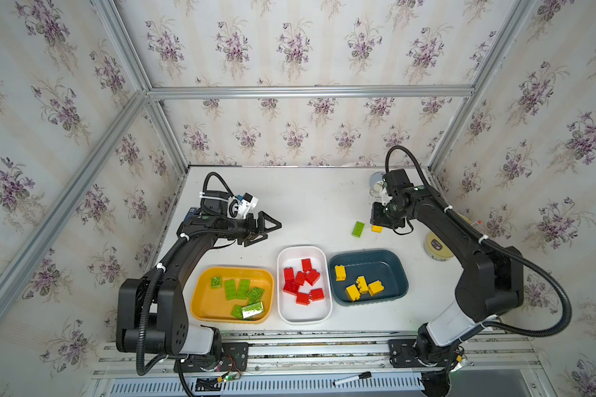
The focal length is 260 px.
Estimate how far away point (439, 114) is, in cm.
109.3
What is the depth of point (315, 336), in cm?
79.7
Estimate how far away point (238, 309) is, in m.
0.814
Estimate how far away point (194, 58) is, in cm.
94.8
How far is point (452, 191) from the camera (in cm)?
116.8
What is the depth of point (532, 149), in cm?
78.9
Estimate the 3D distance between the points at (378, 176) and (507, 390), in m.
0.753
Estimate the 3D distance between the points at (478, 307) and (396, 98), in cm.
83.6
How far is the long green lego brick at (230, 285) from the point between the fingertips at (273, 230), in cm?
24.2
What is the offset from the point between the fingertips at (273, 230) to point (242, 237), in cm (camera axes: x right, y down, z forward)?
-7.9, 0.9, -7.3
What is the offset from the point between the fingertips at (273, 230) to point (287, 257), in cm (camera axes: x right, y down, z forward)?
3.9, 10.4, 8.2
